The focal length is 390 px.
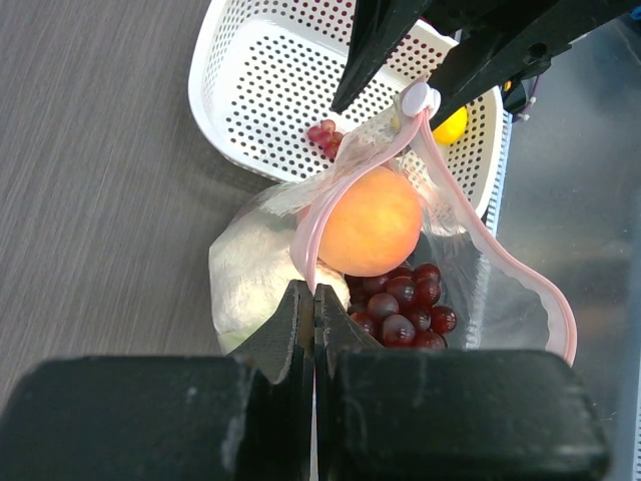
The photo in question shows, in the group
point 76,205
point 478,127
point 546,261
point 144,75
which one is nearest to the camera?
point 76,205

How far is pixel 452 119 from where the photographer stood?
1.581 ft

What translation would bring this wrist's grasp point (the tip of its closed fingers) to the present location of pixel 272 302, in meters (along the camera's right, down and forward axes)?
(-0.024, 0.016, 0.075)

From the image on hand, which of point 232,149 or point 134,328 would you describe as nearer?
point 232,149

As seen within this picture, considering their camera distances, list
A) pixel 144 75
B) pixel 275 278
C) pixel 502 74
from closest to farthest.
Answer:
pixel 502 74 < pixel 275 278 < pixel 144 75

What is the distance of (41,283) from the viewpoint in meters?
0.371

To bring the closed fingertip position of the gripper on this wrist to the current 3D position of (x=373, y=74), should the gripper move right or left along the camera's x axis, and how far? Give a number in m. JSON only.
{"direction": "right", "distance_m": 0.028}

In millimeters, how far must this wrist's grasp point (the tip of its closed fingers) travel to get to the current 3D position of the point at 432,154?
83

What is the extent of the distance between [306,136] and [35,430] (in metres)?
0.470

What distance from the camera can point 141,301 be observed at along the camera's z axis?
1.312 ft

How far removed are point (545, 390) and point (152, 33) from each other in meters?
0.513

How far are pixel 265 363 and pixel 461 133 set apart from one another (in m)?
0.496

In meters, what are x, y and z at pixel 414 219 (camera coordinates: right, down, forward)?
(0.055, -0.014, 0.234)

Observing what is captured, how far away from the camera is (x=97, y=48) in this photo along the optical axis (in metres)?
0.411

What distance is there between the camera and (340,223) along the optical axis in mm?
229

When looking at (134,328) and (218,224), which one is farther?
(218,224)

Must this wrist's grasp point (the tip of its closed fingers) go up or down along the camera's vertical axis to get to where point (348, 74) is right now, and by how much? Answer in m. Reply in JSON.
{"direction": "up", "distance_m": 0.103}

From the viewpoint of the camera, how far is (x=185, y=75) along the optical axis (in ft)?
1.446

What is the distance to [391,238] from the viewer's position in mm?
232

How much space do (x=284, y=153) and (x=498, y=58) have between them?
316 millimetres

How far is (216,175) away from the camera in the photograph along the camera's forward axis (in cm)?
44.0

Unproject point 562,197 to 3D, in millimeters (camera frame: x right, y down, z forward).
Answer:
(388, -72, 628)

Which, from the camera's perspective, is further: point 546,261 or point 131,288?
point 546,261

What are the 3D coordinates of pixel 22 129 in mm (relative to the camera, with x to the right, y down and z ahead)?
(-292, -110, 380)

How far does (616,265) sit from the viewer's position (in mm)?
656

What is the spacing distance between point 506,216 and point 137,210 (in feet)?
1.636

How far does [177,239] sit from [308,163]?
0.175 metres
